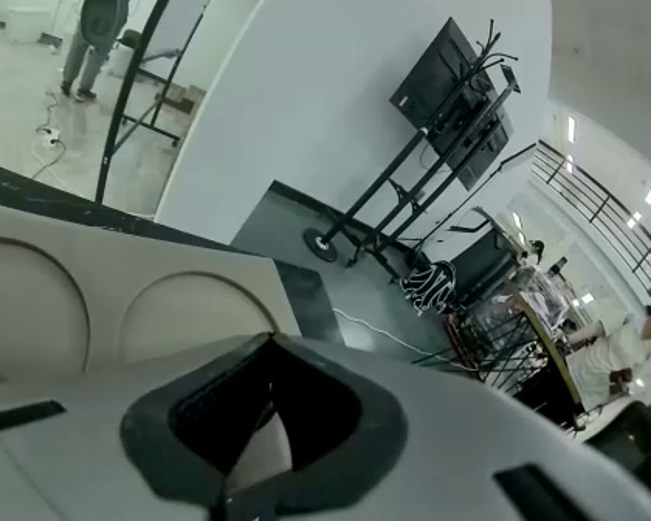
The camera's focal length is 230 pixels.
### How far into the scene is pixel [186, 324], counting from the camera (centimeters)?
8.9

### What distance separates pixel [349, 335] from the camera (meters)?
1.274

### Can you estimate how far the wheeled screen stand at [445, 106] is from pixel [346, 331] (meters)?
1.326

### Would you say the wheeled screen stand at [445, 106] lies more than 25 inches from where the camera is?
yes

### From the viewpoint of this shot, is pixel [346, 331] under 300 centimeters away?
yes

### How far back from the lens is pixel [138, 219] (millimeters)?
167

